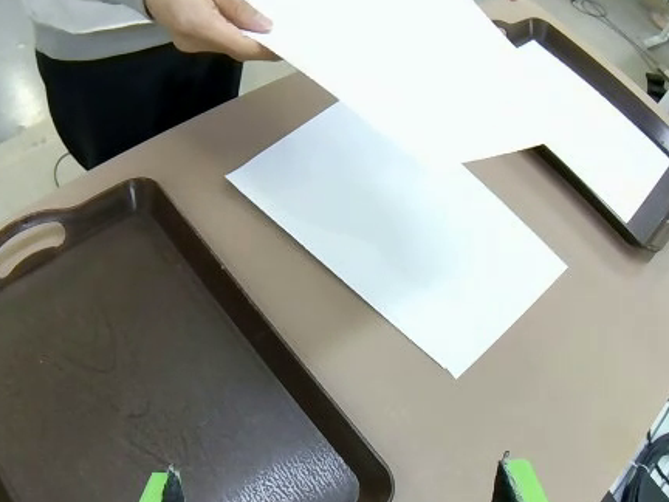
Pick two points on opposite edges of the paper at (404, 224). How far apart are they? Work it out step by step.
Real size ≈ 32.3 cm
Opposite edges: (296, 130), (515, 322)
Size in pixels = √((515 − 296)² + (322 − 130)²) = 291 px
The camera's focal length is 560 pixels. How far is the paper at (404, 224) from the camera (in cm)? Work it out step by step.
Depth = focal length × real size / size in pixels = 560 × 32.3 / 291 = 62.2 cm
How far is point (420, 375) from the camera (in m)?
0.52
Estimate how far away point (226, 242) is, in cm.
54.0
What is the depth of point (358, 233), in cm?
57.3
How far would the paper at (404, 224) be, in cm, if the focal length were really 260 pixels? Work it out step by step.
Depth = focal length × real size / size in pixels = 260 × 32.3 / 291 = 28.9 cm
